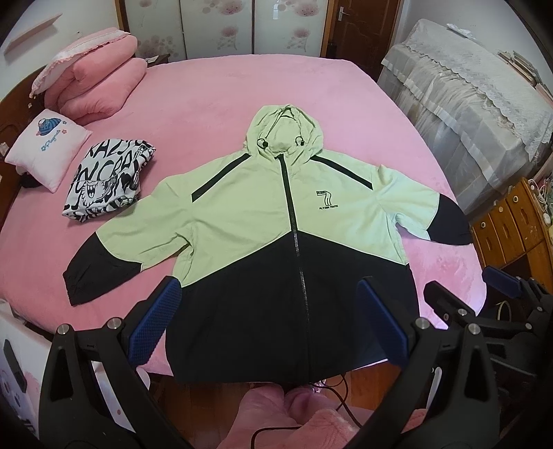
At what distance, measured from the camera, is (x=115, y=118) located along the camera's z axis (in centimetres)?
84.9

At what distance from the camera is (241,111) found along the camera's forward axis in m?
0.811

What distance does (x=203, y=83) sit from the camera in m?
0.984

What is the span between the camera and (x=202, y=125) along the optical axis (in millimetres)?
763

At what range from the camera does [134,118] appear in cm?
82.2

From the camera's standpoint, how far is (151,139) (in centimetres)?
72.4

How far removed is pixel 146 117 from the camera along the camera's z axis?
2.680 feet
